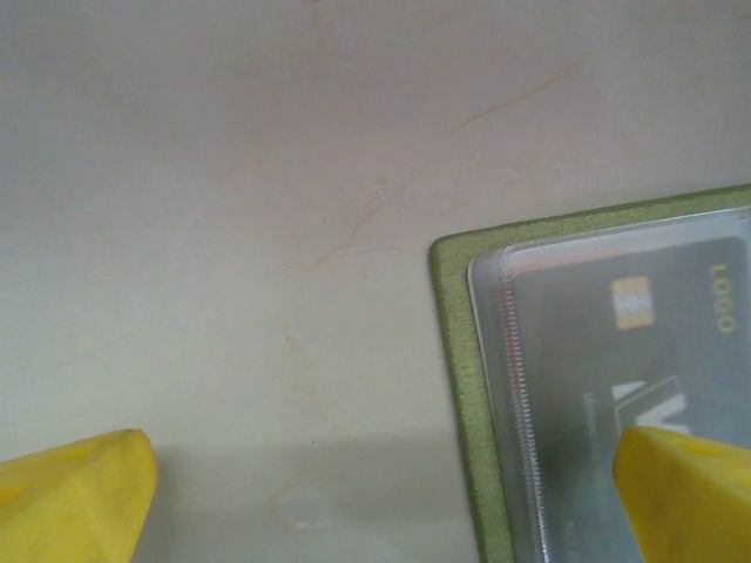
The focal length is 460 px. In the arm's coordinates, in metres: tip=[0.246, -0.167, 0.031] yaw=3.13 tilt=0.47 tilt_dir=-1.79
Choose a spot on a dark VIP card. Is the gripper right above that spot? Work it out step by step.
Dark VIP card: at (635, 339)
Spot straight below the gripper: (376, 429)
Gap right in the image ≈ 0.056 m
Gap up in the image ≈ 0.022 m
Image right, in the arm's axes = (cos(yaw), sin(yaw)) = (cos(3.13), sin(3.13)) = (-1.000, 0.012)
Image up, in the arm's axes = (-sin(yaw), cos(yaw)) = (-0.012, -1.000)
Move = gap right * image right + gap up * image up = 0.056 * (-1.000, 0.012) + 0.022 * (-0.012, -1.000) = (-0.056, -0.021) m
Goal = tip + move = (0.246, -0.167) + (-0.056, -0.021) = (0.190, -0.188) m
Length of the move = sqrt((-0.056)^2 + (-0.021)^2) = 0.060 m
Lined up (within 0.02 m)? 0.060 >= 0.02, so no
